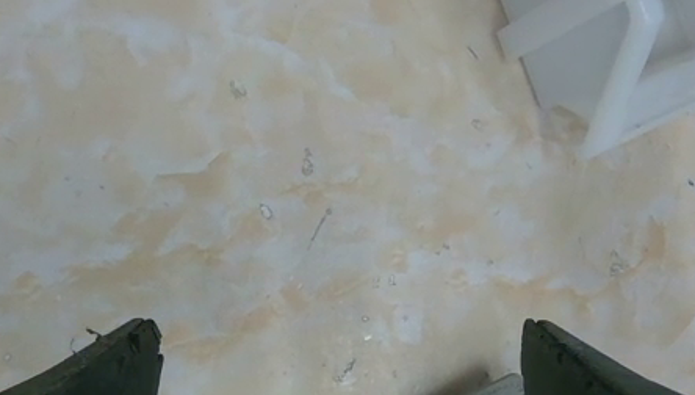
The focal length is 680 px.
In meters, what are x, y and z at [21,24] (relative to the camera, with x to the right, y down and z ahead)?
(-0.113, -0.059, 0.236)

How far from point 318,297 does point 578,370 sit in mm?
155

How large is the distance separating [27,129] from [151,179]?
4.4 centimetres

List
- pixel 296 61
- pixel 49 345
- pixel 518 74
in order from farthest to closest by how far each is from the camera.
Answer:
pixel 518 74, pixel 296 61, pixel 49 345

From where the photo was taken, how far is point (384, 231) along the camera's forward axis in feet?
0.90

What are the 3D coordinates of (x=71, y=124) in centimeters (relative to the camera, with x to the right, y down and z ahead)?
(-9.7, -2.5, 23.7)

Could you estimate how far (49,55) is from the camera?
0.780ft

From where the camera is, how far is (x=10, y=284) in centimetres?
22.3

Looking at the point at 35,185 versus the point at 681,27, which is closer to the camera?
the point at 35,185

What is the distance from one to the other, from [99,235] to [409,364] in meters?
0.13

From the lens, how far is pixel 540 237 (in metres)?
0.30

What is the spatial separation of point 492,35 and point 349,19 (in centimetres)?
6.7

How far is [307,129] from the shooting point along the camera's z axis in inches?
10.55

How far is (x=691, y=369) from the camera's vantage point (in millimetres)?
322

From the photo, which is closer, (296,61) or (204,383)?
(204,383)

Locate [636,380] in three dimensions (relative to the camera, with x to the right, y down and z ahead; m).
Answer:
(0.047, 0.029, 0.107)

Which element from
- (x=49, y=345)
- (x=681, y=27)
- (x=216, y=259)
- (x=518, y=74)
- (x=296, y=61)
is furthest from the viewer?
(x=681, y=27)

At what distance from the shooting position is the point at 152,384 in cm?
14.1

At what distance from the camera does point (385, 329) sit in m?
0.27

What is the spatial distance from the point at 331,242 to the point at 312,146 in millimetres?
38

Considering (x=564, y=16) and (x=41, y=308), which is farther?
(x=564, y=16)

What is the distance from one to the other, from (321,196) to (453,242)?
6.0cm

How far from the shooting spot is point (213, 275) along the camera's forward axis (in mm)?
248
